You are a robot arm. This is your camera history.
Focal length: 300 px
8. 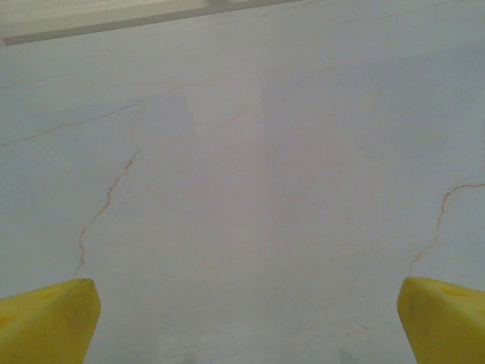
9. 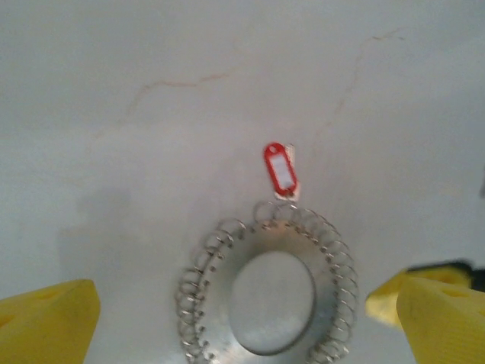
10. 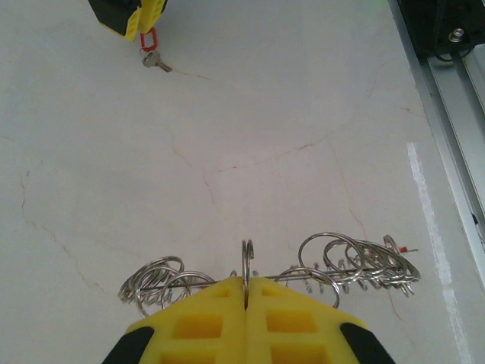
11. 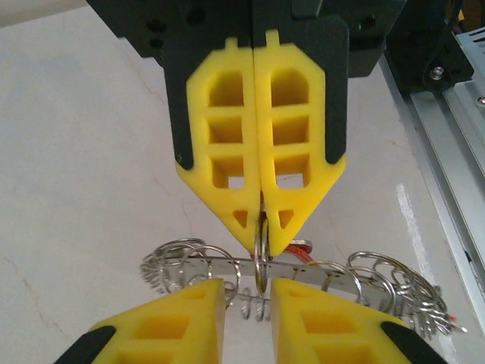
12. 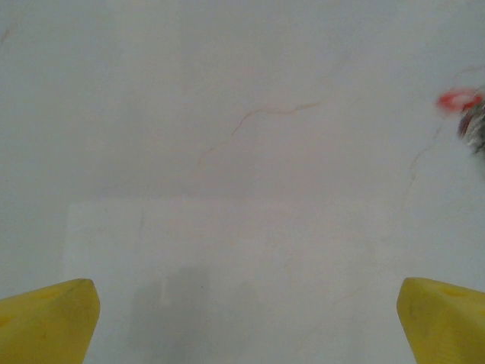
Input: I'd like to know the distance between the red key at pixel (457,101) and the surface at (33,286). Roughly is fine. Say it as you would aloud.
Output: forty centimetres
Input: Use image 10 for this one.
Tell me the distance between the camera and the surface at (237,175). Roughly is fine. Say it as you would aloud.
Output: thirty-one centimetres
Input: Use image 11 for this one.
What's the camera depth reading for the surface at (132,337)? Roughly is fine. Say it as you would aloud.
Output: six centimetres
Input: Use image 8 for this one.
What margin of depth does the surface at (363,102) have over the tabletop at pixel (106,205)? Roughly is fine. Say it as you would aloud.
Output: four centimetres
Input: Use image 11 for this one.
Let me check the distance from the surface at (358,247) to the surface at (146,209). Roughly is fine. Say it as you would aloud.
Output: twenty-one centimetres
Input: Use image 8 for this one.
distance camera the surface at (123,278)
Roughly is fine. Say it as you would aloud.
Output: sixteen centimetres
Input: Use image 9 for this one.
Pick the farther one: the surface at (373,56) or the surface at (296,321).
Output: the surface at (373,56)
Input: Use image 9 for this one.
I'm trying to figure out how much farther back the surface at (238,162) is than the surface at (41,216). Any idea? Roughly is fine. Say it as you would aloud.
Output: six centimetres
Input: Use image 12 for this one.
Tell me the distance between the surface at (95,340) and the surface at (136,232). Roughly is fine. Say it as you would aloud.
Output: seven centimetres
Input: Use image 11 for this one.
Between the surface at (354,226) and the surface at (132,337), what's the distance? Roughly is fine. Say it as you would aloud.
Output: twenty-three centimetres
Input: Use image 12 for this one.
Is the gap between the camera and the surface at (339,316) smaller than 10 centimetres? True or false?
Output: false
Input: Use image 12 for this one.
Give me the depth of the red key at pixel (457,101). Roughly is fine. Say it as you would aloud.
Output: thirty centimetres
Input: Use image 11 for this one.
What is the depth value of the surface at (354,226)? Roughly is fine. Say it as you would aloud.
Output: twenty-six centimetres
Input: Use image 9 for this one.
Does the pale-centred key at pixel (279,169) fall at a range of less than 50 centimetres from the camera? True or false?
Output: true
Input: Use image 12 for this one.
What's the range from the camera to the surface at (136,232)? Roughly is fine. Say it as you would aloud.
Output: twenty-one centimetres
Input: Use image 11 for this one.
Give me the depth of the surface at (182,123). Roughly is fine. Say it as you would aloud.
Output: nine centimetres
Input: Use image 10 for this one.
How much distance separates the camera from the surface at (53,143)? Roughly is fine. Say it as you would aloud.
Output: forty centimetres
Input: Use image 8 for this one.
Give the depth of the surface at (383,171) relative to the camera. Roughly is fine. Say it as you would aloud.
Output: nineteen centimetres
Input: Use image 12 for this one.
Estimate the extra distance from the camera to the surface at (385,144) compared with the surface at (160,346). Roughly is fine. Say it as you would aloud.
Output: eight centimetres
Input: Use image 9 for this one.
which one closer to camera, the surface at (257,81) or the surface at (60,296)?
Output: the surface at (60,296)
